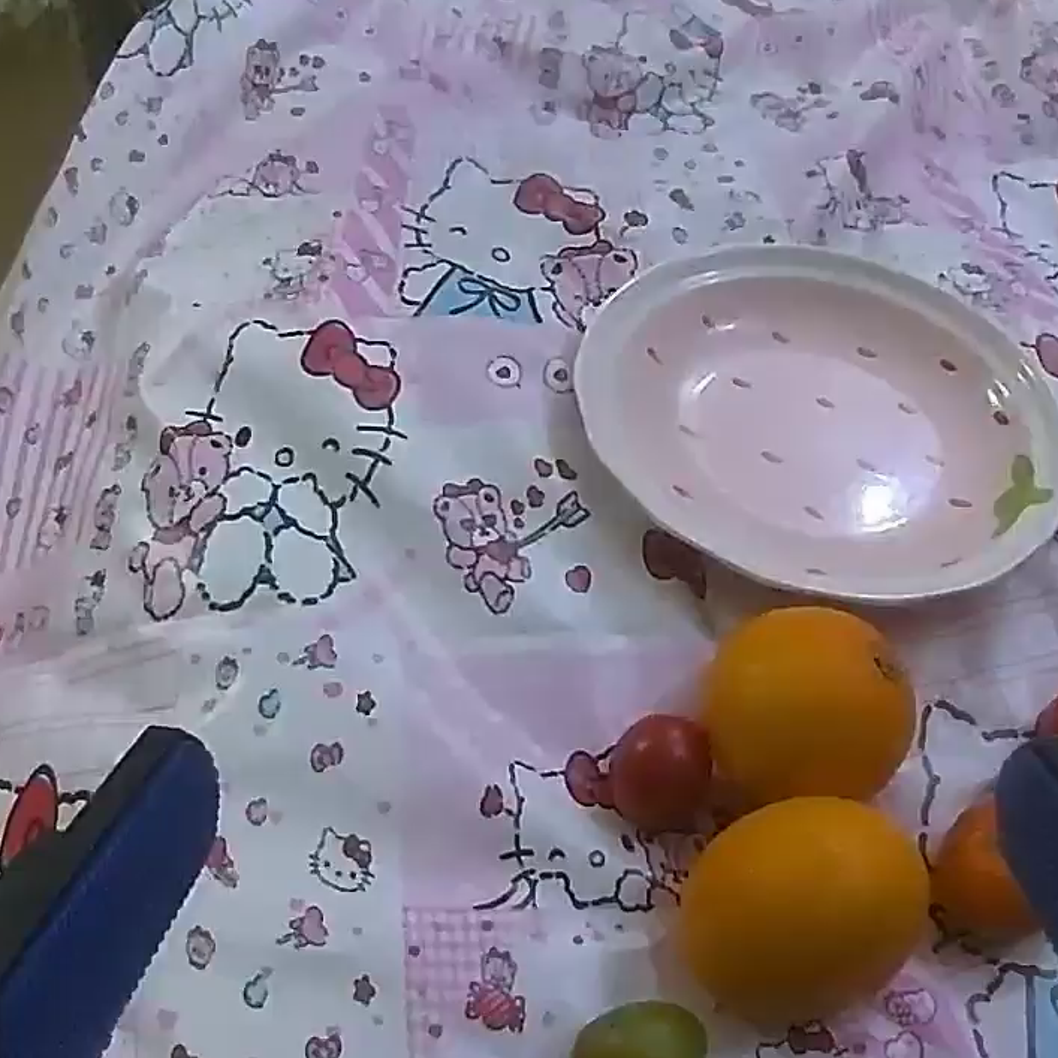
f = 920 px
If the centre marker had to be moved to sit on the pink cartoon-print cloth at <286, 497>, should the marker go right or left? left
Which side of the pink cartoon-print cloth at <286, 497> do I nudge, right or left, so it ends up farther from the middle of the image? right
